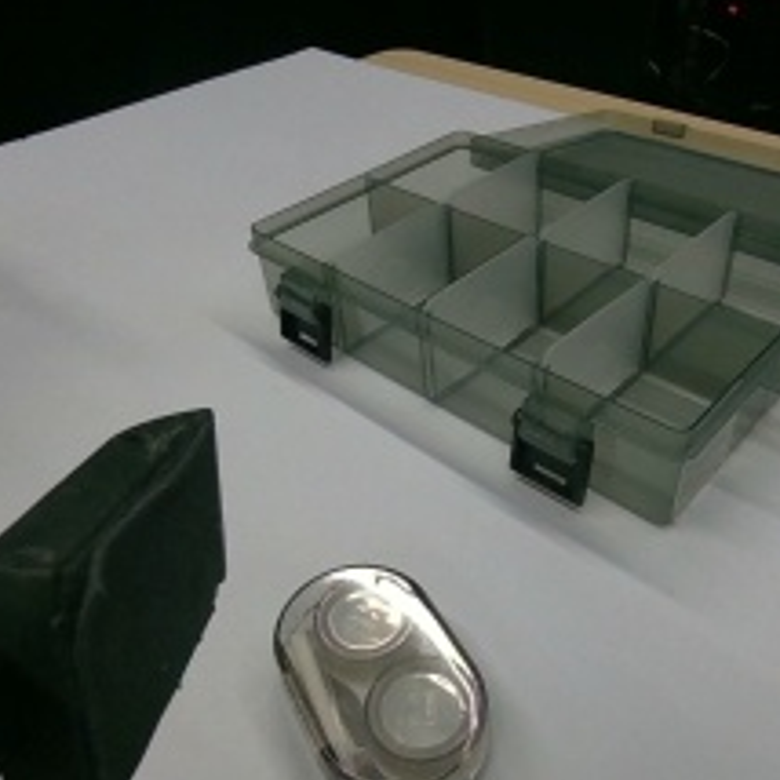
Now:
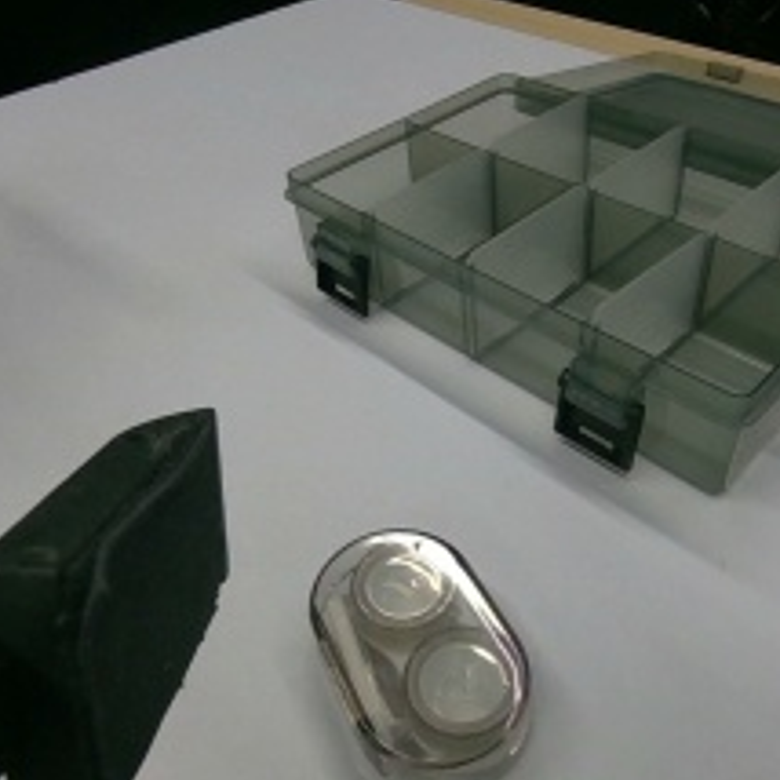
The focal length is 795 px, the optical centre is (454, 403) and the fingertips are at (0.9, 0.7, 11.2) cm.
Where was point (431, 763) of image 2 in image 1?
out of view
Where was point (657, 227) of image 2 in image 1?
[606, 275]
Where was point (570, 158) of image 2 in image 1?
[523, 210]
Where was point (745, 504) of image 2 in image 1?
[692, 534]
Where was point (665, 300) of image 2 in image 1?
[612, 343]
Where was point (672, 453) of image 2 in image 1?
[621, 487]
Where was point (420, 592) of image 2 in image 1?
[381, 625]
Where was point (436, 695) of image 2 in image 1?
[397, 722]
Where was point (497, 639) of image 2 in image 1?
[455, 668]
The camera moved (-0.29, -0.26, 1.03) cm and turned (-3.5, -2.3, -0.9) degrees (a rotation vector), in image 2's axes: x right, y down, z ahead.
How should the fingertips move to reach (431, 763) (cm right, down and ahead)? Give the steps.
Match in image 1: out of view, so can't triangulate
Depth: about 16.0 cm
Right of the camera = (x - centre x) * depth / focal length = (431 - 454) * 16.0 / 795 = -0.5 cm
Down from the camera = (y - centre y) * depth / focal length = (763 - 403) * 16.0 / 795 = 7.2 cm
Offset = (right, down, depth) - fingertips = (-0.5, 7.2, 16.0) - (0.9, 0.7, 11.2) = (-1.4, 6.5, 4.8) cm
Between the fingers? no
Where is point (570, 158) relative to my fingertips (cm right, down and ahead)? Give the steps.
Match in image 1: (523, 210)
Lens distortion: small
Corrected for the turn = (523, 210) rotated by (3.5, 2.3, 0.9) degrees = (560, 158)
Shift in x = 560 - 570 = -10 px
Pixels from centre = 560 - 454 = 106 px
Depth = (focal length * move right - pixels from centre * move ahead) / shift = (795 * (-0.29) - 106 * 1.03) / (-10) = (-230.55 - 109.18) / (-10) = -339.73 / (-10) = 34.0 cm
Right of the camera = (x - centre x) * depth / focal length = (570 - 454) * 34.0 / 795 = 5.0 cm
Down from the camera = (y - centre y) * depth / focal length = (158 - 403) * 34.0 / 795 = -10.5 cm
Offset = (right, down, depth) - fingertips = (5.0, -10.5, 34.0) - (0.9, 0.7, 11.2) = (4.1, -11.2, 22.8) cm
Between the fingers? no
